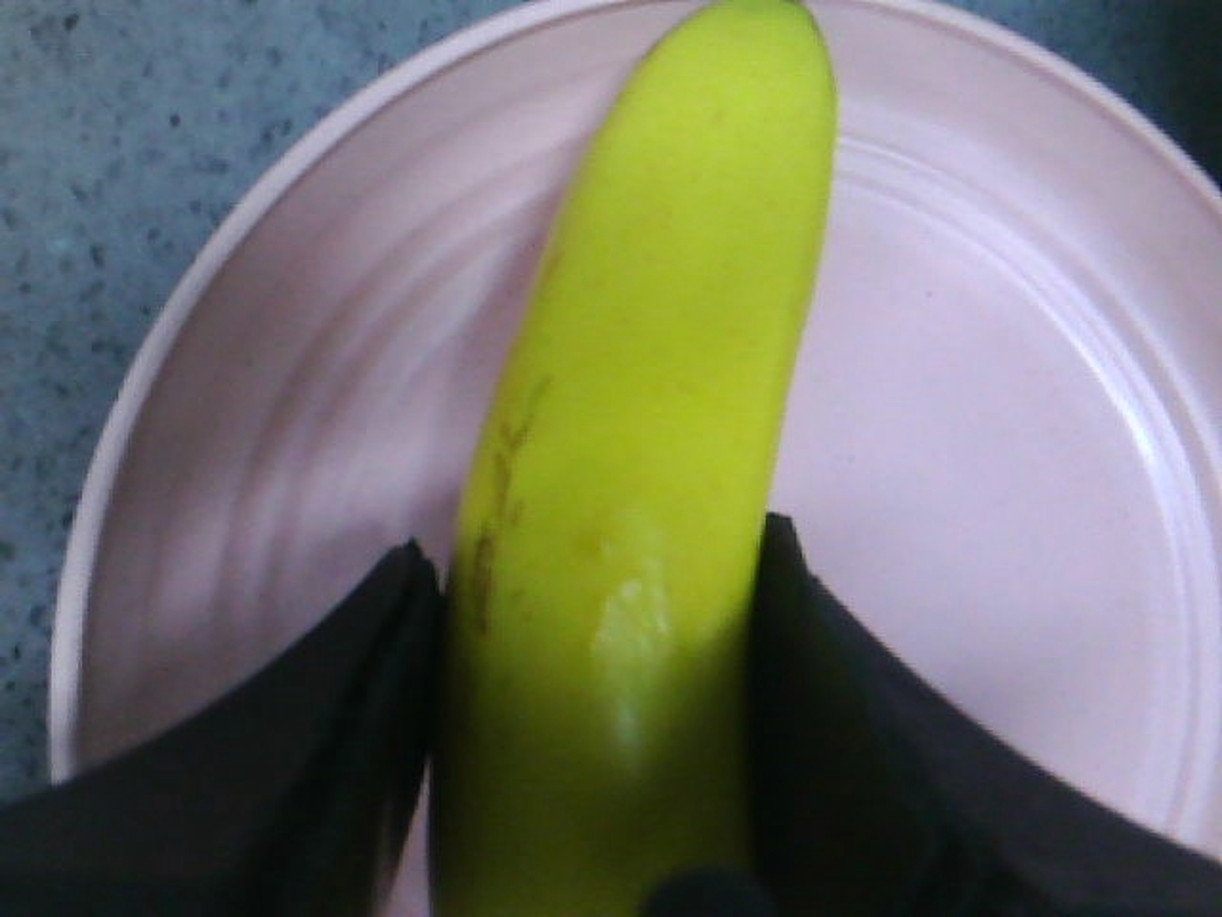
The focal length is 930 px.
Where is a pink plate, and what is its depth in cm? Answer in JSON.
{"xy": [1003, 457], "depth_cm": 16.5}
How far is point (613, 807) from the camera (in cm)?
10.0
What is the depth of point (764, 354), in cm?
12.4
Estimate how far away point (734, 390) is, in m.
0.119
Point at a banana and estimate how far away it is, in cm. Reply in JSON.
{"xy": [592, 755], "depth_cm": 10.1}
